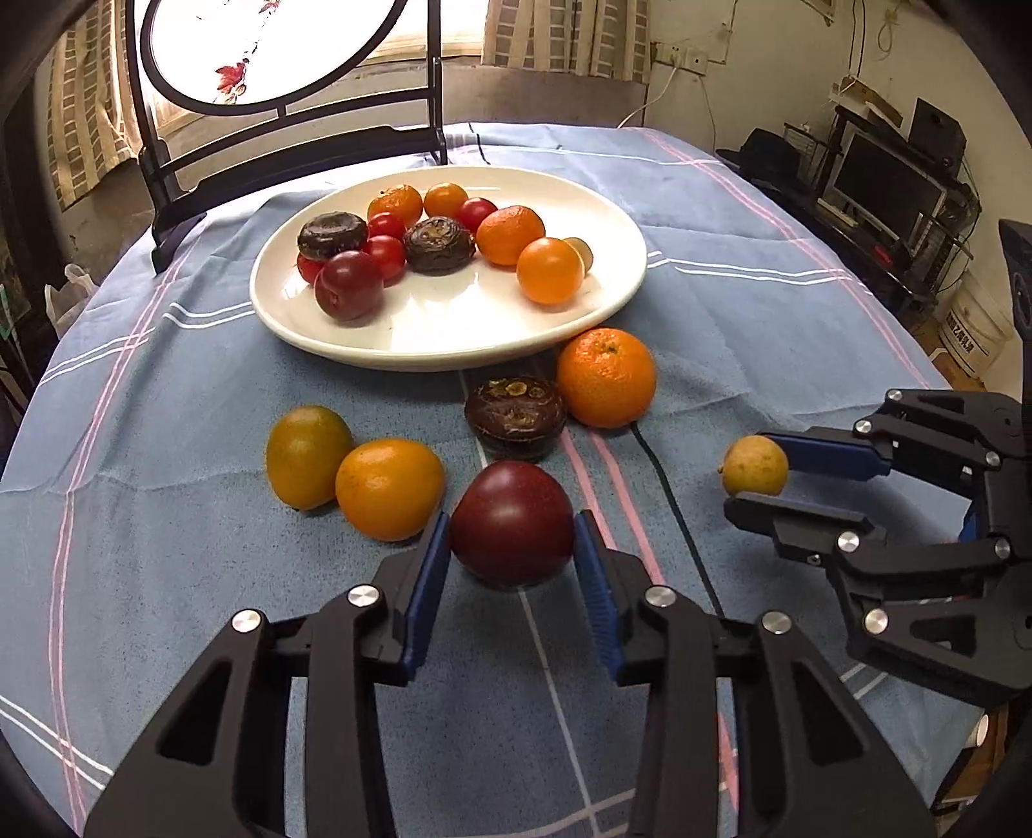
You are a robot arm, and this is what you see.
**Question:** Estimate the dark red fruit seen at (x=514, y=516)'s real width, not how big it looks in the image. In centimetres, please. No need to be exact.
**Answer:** Approximately 4 centimeters.

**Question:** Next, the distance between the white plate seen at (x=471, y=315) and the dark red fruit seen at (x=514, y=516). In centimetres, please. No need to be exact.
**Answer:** The distance is about 14 centimeters.

